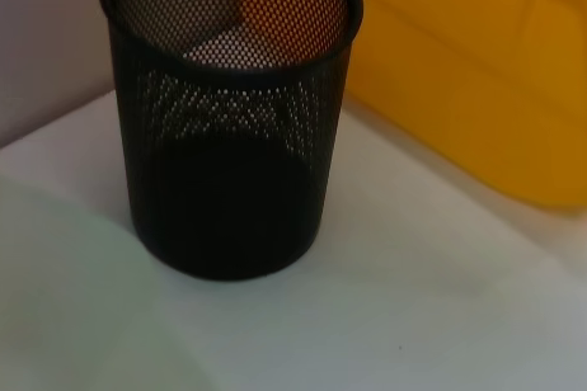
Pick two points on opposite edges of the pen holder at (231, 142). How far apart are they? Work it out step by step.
True size: about 7.5 cm
Opposite edges: (121, 128), (336, 128)
Size in the image = 336 - 121 = 215 px
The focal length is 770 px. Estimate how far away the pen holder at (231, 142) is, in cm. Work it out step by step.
Distance = focal length * true size / size in the image = 770 * 7.5 / 215 = 26.9 cm
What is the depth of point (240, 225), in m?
0.288
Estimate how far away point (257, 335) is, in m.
0.297
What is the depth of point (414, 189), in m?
0.354
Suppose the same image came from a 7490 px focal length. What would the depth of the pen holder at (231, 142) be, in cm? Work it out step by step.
Distance = focal length * true size / size in the image = 7490 * 7.5 / 215 = 261.3 cm
